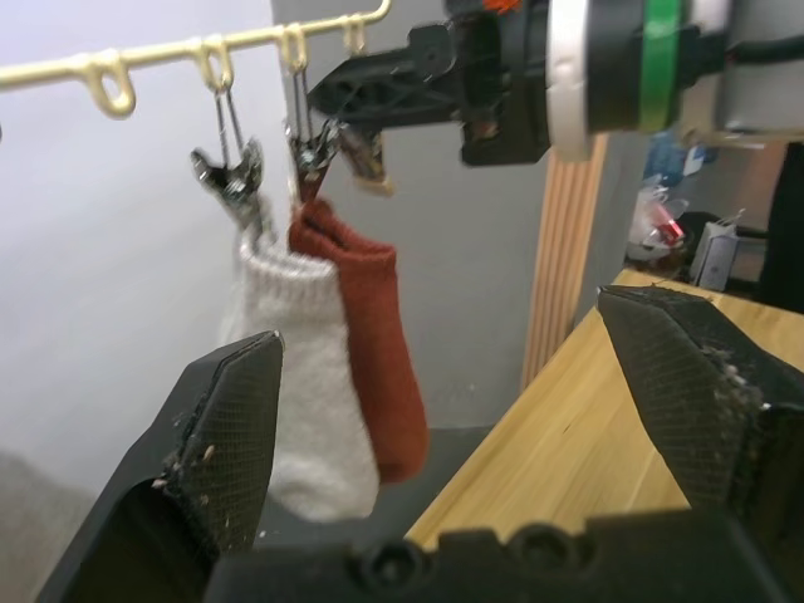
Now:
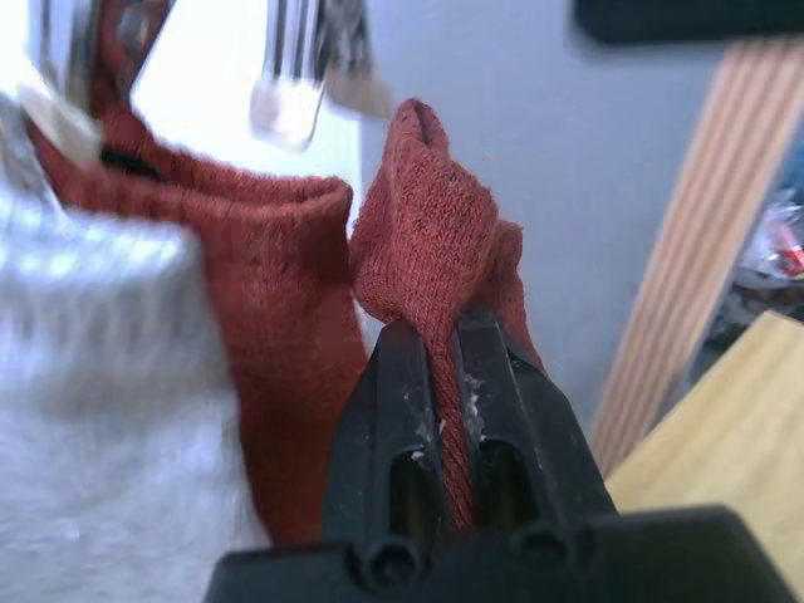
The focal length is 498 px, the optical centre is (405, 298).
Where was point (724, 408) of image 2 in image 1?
[599, 340]
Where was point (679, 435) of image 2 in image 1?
[570, 360]
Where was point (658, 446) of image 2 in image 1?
[558, 369]
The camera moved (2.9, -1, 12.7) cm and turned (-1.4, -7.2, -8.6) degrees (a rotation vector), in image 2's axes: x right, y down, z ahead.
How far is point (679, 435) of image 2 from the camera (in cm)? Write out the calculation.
Match in image 1: (570, 360)
Lens distortion: small
Corrected for the turn = (570, 360) rotated by (1.4, 7.2, 8.6) degrees = (631, 380)
Shift in y = 380 - 435 = -55 px
Pixels from centre = 380 - 298 = 82 px
Depth = (focal length * move down - pixels from centre * move ahead) / shift = (498 * (-1) - 82 * 12.7) / (-55) = (-498 - 1041.4) / (-55) = -1539.4 / (-55) = 28.0 cm
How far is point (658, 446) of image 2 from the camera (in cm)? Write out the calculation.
Match in image 1: (558, 369)
Lens distortion: small
Corrected for the turn = (558, 369) rotated by (1.4, 7.2, 8.6) degrees = (616, 388)
Shift in y = 388 - 446 = -58 px
Pixels from centre = 388 - 298 = 90 px
Depth = (focal length * move down - pixels from centre * move ahead) / shift = (498 * (-1) - 90 * 12.7) / (-58) = (-498 - 1143) / (-58) = -1641 / (-58) = 28.3 cm
